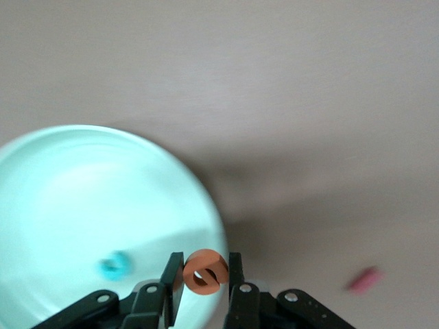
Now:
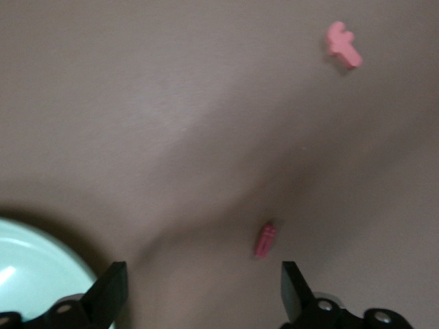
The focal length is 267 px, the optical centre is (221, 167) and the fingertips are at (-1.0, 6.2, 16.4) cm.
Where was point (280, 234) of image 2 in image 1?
[380, 279]
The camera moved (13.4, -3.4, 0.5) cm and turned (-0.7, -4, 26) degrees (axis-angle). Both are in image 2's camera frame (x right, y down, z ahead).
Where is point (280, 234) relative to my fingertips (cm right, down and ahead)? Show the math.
In image 1: (380, 279)
Lens distortion: small
Corrected for the turn = (380, 279) rotated by (0.7, 4, -26) degrees = (440, 192)
Disparity in x = 440 - 280 = 160 px
Pixels from centre = 440 - 221 = 219 px
Depth = (focal length · move right - pixels from centre · move ahead) / disparity = (267 · 13.4 - 219 · 0.5) / 160 = (3577.8 - 109.5) / 160 = 3468.3 / 160 = 21.7 cm
Right of the camera = (x - centre x) · depth / focal length = (280 - 221) · 21.7 / 267 = 4.8 cm
Down from the camera = (y - centre y) · depth / focal length = (234 - 167) · 21.7 / 267 = 5.4 cm
Offset = (right, down, depth) - fingertips = (4.8, 5.4, 21.7) - (-1.0, 6.2, 16.4) = (5.8, -0.8, 5.3) cm
Would closing now pinch that exact spot? no
